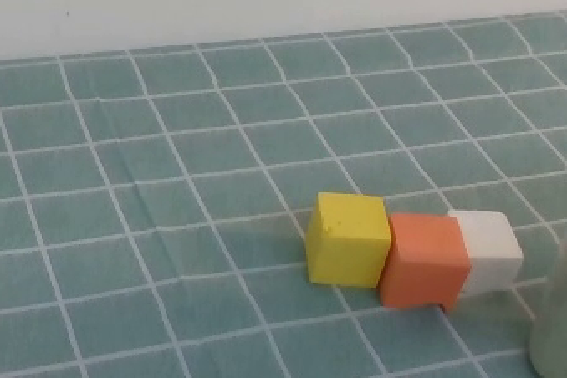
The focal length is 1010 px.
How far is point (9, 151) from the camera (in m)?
0.595
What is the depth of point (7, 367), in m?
0.478
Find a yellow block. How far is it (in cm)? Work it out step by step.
Position in the image: (347, 245)
Endpoints: (345, 285), (352, 194)
Size in the image = √((352 - 345)² + (285 - 194)²) = 91 px
True size ≈ 4.9 cm
Distance = focal length · true size / size in the image = 1010 · 4.9 / 91 = 54.4 cm
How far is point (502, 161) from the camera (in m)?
0.643
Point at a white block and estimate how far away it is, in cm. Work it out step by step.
Position in the image: (495, 253)
Endpoints: (482, 211), (495, 290)
Size in the image = √((495 - 482)² + (290 - 211)²) = 80 px
True size ≈ 4.3 cm
Distance = focal length · true size / size in the image = 1010 · 4.3 / 80 = 54.3 cm
